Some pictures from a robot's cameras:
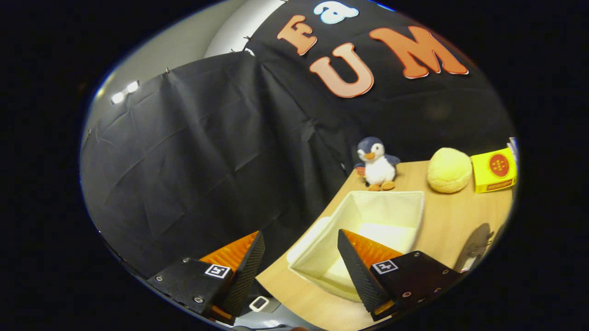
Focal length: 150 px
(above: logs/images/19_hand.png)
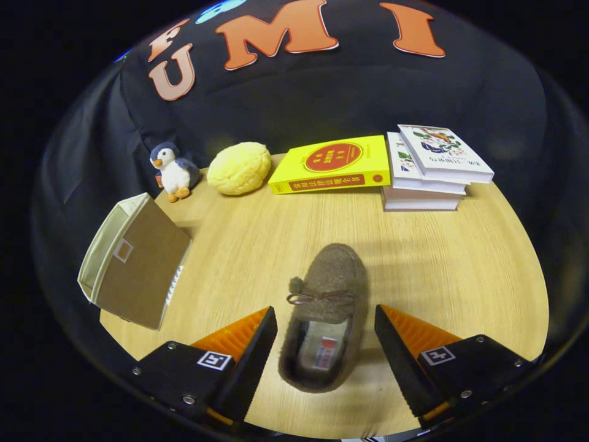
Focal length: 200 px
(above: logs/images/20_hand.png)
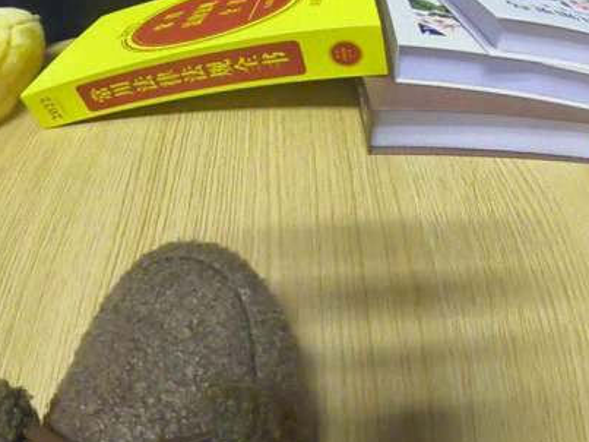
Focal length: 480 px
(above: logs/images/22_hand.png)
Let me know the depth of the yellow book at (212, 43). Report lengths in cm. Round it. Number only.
29
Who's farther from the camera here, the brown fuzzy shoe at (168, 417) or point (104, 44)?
point (104, 44)
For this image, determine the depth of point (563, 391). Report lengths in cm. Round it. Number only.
17
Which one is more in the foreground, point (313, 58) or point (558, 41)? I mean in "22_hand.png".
point (558, 41)
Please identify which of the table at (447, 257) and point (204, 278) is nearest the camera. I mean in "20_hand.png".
table at (447, 257)
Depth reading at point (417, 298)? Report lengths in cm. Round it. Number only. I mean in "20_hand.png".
22
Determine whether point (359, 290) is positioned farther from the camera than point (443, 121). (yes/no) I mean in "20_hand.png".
no
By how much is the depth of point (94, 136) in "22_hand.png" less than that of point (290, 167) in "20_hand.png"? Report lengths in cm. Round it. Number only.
14
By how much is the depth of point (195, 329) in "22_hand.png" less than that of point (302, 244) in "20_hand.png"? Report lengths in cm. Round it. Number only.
22
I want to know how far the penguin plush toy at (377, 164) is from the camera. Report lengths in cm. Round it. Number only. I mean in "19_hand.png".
52
